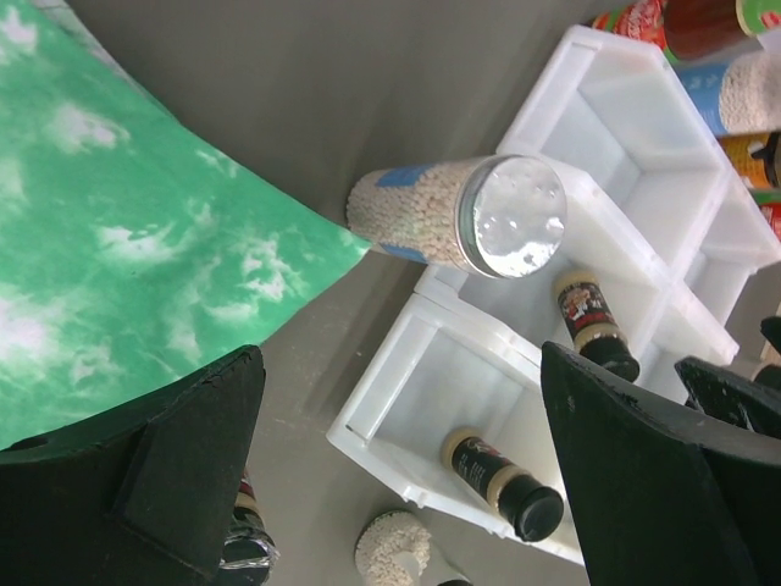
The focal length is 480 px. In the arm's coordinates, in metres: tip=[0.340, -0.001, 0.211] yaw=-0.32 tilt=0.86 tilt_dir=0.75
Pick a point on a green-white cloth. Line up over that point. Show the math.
Green-white cloth: at (153, 259)
Spot straight below the gripper: (279, 296)
Error right in the picture ~ -0.064 m
Error up in the picture ~ 0.023 m
Picture right, in the arm's axes = (cos(yaw), sin(yaw)) = (cos(-0.32), sin(-0.32)) = (0.949, -0.315)
Picture up, in the arm's axes = (-sin(yaw), cos(yaw)) = (0.315, 0.949)
Move = error right * picture right + error up * picture up = -0.064 * (0.949, -0.315) + 0.023 * (0.315, 0.949) = (-0.053, 0.042) m
Goal = tip + move = (0.340, -0.001) + (-0.053, 0.042) = (0.287, 0.041) m
Length of the move = sqrt((-0.053)**2 + 0.042**2) = 0.068 m
Already lined up (within 0.02 m)? 0.068 >= 0.02, so no
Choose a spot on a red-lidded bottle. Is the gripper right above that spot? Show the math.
Red-lidded bottle: at (690, 29)
Spot straight below the gripper: (279, 296)
Error right in the picture ~ 0.277 m
Error up in the picture ~ 0.175 m
Picture right, in the arm's axes = (cos(yaw), sin(yaw)) = (cos(-0.32), sin(-0.32)) = (0.949, -0.315)
Picture up, in the arm's axes = (-sin(yaw), cos(yaw)) = (0.315, 0.949)
Move = error right * picture right + error up * picture up = 0.277 * (0.949, -0.315) + 0.175 * (0.315, 0.949) = (0.318, 0.079) m
Goal = tip + move = (0.340, -0.001) + (0.318, 0.079) = (0.658, 0.078) m
Length of the move = sqrt(0.318**2 + 0.079**2) = 0.328 m
Lined up (within 0.02 m)? 0.328 >= 0.02, so no
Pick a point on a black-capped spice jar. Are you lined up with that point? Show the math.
Black-capped spice jar: at (532, 507)
Spot straight below the gripper: (279, 296)
Error right in the picture ~ 0.152 m
Error up in the picture ~ -0.147 m
Picture right, in the arm's axes = (cos(yaw), sin(yaw)) = (cos(-0.32), sin(-0.32)) = (0.949, -0.315)
Picture up, in the arm's axes = (-sin(yaw), cos(yaw)) = (0.315, 0.949)
Move = error right * picture right + error up * picture up = 0.152 * (0.949, -0.315) + (-0.147) * (0.315, 0.949) = (0.098, -0.187) m
Goal = tip + move = (0.340, -0.001) + (0.098, -0.187) = (0.438, -0.188) m
Length of the move = sqrt(0.098**2 + (-0.187)**2) = 0.211 m
Lined up (within 0.02 m)? 0.211 >= 0.02, so no
